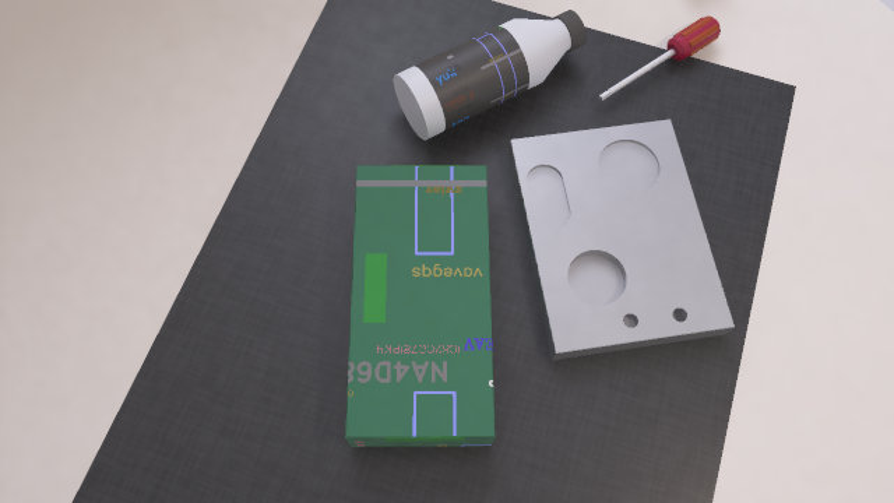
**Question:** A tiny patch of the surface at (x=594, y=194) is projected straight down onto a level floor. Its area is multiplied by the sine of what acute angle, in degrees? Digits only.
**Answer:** 90

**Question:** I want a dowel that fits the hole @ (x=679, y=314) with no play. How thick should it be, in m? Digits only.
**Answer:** 0.010

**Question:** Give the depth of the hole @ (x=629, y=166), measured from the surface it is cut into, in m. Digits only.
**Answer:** 0.003

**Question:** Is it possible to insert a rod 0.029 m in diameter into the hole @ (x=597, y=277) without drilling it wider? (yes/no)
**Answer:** yes

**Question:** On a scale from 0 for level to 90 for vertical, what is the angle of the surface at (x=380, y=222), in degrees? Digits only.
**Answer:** 0

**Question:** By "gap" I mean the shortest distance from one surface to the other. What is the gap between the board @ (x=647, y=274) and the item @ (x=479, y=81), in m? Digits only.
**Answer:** 0.030

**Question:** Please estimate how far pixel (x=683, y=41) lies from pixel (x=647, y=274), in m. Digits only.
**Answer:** 0.205

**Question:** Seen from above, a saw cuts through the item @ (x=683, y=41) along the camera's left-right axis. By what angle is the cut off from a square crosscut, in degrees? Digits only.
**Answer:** 52

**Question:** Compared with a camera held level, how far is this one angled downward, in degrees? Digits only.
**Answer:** 68

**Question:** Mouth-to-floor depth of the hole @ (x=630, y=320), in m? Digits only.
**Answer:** 0.009

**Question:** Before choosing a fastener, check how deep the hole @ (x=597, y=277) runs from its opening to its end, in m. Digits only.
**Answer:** 0.009

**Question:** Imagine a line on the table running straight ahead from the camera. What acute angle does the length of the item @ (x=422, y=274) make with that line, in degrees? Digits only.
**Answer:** 2

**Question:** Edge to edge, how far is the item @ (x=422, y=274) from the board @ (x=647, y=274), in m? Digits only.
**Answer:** 0.024

